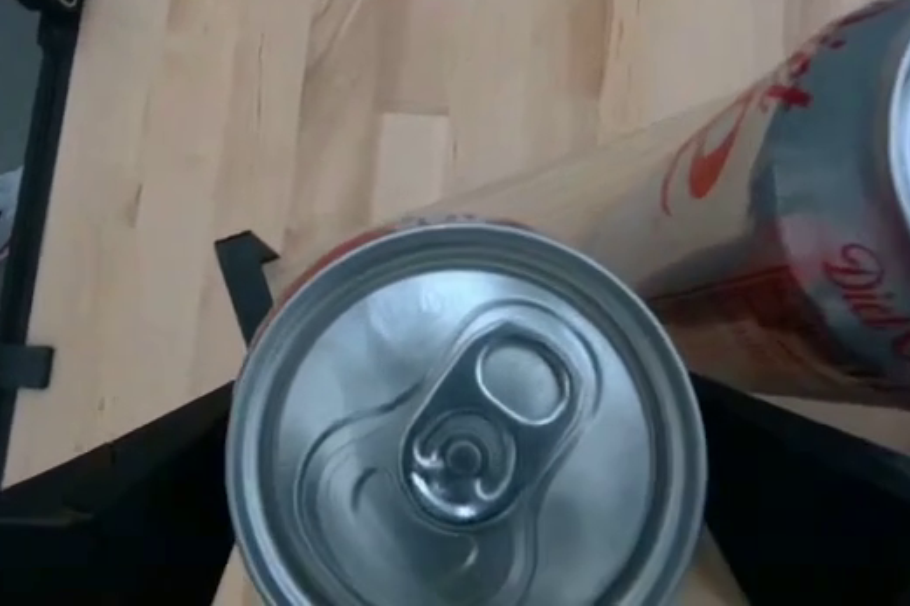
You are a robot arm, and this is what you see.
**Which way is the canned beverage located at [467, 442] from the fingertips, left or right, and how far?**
Left by 0.4 cm

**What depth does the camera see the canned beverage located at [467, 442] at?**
7.6 cm

